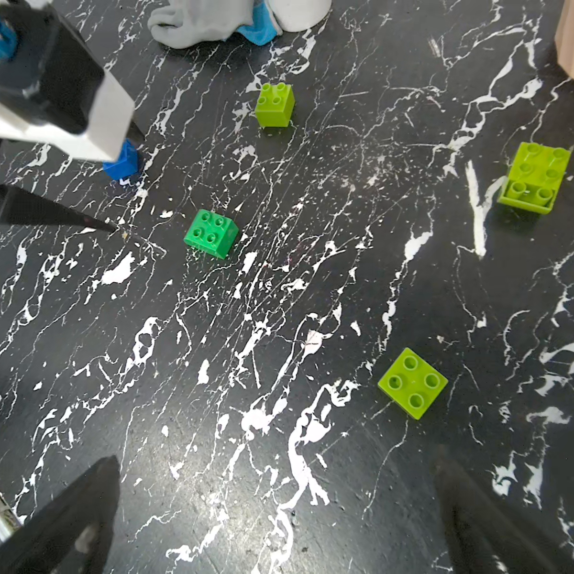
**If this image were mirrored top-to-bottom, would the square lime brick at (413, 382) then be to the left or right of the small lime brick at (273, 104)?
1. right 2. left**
1.

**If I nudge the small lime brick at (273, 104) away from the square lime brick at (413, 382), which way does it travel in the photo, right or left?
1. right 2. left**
2.

